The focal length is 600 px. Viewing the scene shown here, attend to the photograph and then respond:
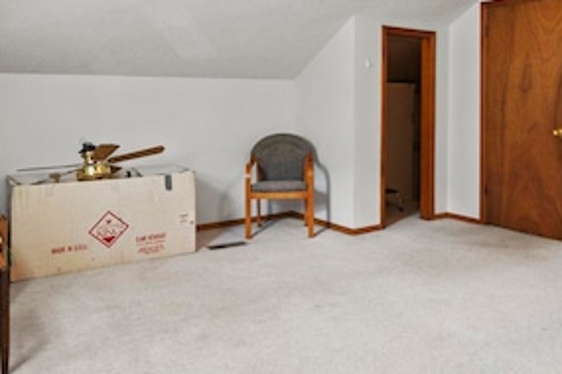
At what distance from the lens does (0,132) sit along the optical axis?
4654 millimetres

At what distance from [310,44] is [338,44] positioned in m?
0.25

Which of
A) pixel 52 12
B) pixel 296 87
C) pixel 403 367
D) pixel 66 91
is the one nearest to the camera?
pixel 403 367

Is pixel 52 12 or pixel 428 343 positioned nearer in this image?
pixel 428 343

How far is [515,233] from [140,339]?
334 cm

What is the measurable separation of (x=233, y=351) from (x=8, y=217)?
228 centimetres

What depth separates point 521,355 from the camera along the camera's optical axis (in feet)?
8.95

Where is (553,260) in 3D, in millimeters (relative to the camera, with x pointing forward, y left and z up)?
(4224, -1971, -528)

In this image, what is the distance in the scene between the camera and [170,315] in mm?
3411

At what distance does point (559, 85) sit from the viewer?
183 inches

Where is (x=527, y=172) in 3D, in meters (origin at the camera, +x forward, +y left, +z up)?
(4.98, -2.13, 0.13)

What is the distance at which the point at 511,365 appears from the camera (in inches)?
104

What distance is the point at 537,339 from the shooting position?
9.47ft

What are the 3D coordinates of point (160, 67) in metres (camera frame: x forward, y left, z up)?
(5.02, 0.98, 1.00)

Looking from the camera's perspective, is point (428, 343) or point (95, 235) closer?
point (428, 343)

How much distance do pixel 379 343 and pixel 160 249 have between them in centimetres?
216

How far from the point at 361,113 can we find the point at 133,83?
1922 millimetres

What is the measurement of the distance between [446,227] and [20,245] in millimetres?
3381

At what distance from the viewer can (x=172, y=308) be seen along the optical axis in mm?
3533

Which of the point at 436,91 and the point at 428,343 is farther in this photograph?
the point at 436,91

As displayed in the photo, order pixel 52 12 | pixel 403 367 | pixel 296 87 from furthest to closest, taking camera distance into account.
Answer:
pixel 296 87, pixel 52 12, pixel 403 367

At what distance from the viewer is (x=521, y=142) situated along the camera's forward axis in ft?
16.4

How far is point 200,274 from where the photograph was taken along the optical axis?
13.7ft
